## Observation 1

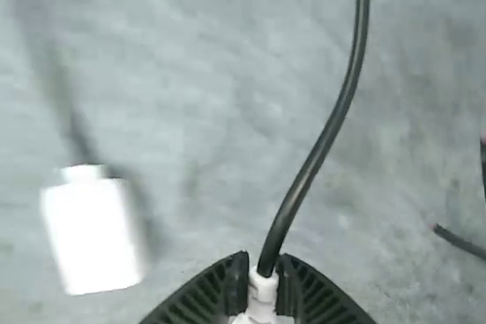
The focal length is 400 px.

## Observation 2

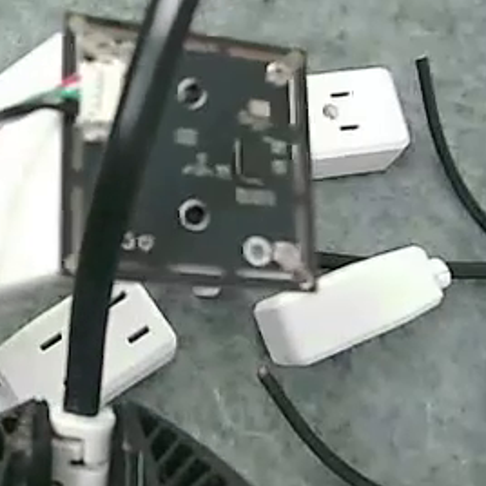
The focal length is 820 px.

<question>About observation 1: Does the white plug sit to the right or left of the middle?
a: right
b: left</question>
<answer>b: left</answer>
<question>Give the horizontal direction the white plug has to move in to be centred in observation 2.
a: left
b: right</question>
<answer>a: left</answer>
